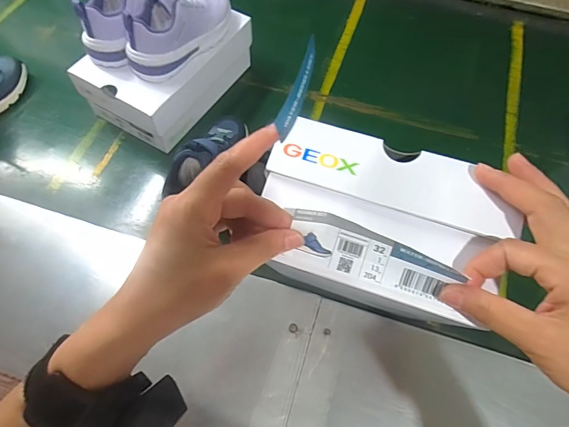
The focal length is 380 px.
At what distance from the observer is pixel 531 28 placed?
82.9cm

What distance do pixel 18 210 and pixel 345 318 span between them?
49.2 cm

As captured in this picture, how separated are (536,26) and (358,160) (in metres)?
0.821

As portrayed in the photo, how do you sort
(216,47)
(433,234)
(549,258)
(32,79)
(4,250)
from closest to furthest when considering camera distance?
(549,258), (433,234), (4,250), (216,47), (32,79)

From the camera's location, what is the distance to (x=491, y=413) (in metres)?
0.453

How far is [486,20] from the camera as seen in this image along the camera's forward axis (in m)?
0.838

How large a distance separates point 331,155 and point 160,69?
0.396 m

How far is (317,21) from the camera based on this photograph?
3.626 feet

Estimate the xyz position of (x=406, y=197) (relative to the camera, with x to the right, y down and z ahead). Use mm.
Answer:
(91, -12, 283)

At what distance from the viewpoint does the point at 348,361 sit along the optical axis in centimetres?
47.8

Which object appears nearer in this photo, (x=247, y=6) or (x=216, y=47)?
(x=216, y=47)

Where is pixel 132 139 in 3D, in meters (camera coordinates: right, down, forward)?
(-0.264, -0.128, 0.663)

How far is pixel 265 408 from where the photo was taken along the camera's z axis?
17.76 inches

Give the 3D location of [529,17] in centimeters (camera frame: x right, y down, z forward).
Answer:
(54.2, -43.3, 84.3)

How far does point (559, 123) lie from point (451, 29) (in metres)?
0.306

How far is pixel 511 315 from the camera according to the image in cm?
22.8

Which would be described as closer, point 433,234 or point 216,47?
point 433,234

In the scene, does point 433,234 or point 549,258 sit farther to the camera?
point 433,234

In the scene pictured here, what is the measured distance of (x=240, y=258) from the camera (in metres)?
0.248

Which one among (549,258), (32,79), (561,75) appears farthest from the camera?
(561,75)

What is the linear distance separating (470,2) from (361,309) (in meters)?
0.768

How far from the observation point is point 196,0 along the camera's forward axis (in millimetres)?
579

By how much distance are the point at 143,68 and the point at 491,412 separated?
64.8cm
